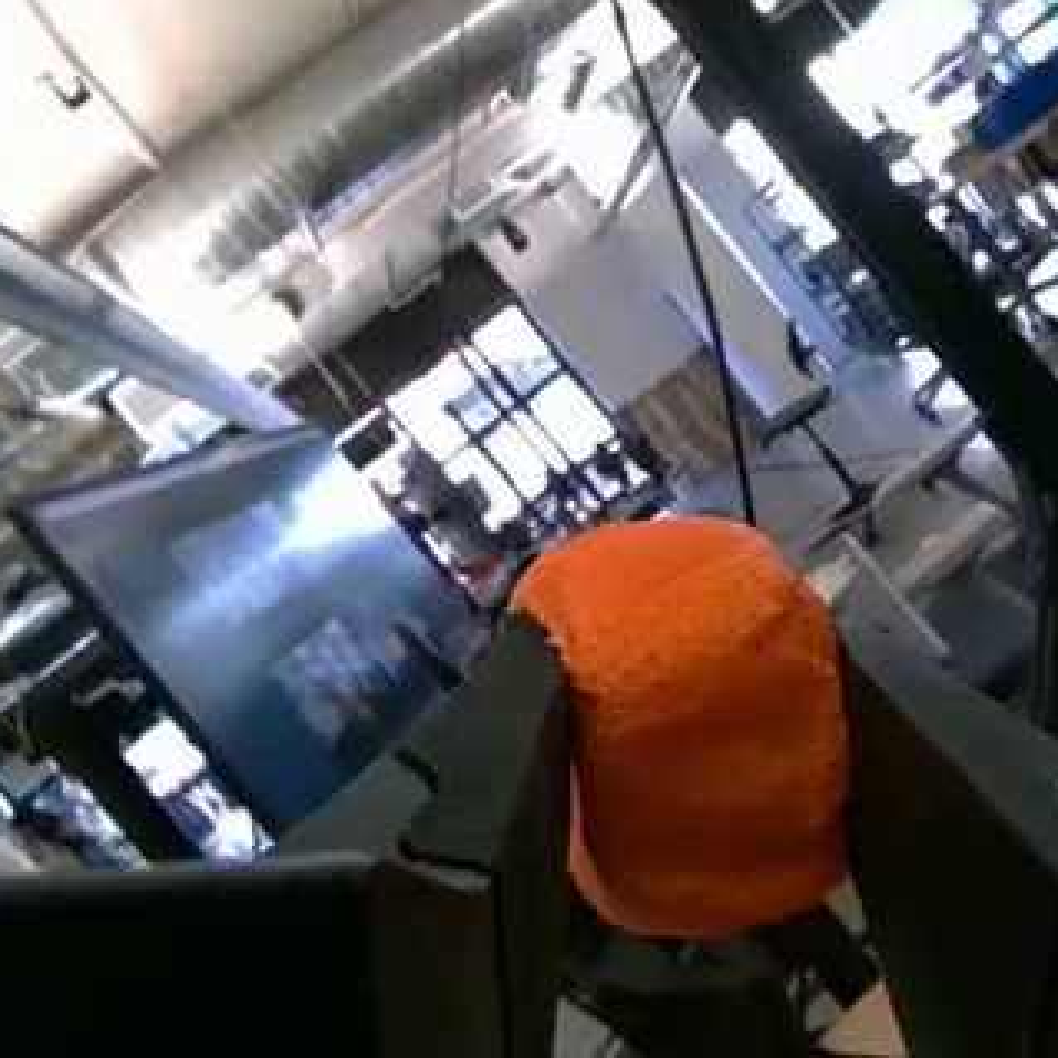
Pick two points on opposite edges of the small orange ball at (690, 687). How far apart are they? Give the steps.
True size ≈ 3.9 cm
Endpoints: (653, 521), (744, 928)
Size in the image = √((744 − 653)² + (928 − 521)²) = 417 px
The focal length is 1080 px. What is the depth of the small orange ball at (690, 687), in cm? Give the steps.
Distance from the camera = focal length × true size / size in the image = 1080 × 3.9 / 417 = 10.1 cm
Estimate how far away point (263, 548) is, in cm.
122.0
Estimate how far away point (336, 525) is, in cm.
143.0
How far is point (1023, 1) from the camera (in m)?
4.759
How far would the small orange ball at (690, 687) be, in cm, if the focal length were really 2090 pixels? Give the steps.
Distance from the camera = focal length × true size / size in the image = 2090 × 3.9 / 417 = 19.5 cm
